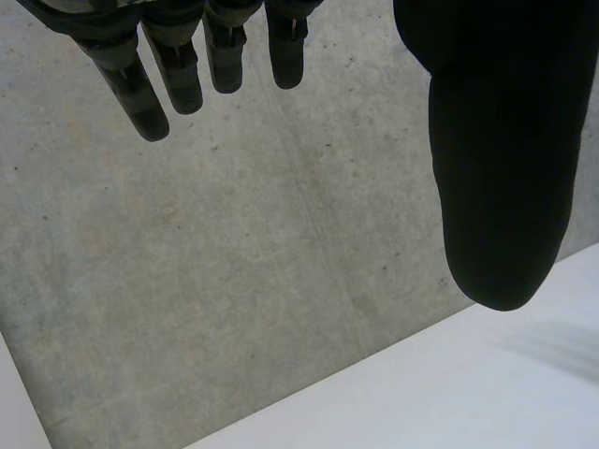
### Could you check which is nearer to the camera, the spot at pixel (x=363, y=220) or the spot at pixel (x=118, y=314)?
The spot at pixel (x=118, y=314), by the look of it.

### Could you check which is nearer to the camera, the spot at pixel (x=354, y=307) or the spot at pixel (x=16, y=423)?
The spot at pixel (x=16, y=423), by the look of it.

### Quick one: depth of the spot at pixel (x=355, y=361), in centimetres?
The depth is 73.5 centimeters.

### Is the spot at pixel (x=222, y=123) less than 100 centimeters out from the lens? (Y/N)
Y

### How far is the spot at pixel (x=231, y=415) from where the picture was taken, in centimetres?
The spot at pixel (x=231, y=415) sits about 68.1 centimeters away.

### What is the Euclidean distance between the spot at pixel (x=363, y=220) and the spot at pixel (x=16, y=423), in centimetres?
It's about 66.6 centimeters.

